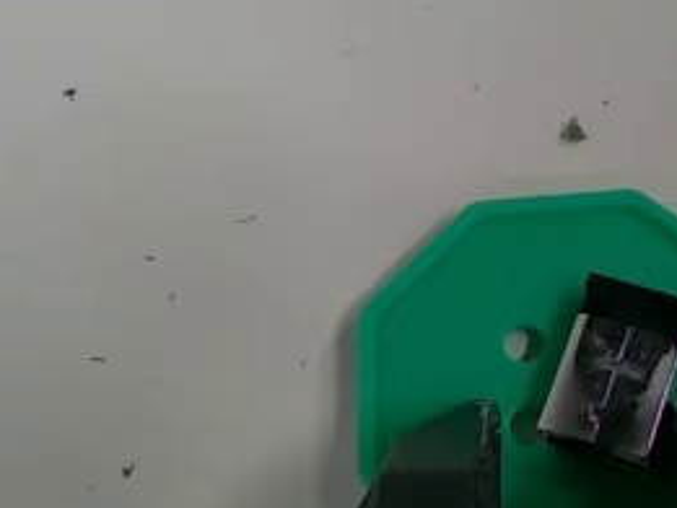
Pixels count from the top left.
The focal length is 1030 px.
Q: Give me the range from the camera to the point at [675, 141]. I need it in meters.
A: The camera is 0.125 meters from the point at [675, 141].
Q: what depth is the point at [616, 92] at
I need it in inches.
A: 5.2 inches, roughly.
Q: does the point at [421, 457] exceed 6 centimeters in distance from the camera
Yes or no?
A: Yes.
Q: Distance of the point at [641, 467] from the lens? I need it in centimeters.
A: The depth is 9.9 centimeters.
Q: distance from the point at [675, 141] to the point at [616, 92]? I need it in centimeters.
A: Roughly 1.1 centimeters in a straight line.
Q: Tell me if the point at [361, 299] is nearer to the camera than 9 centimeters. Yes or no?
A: No.
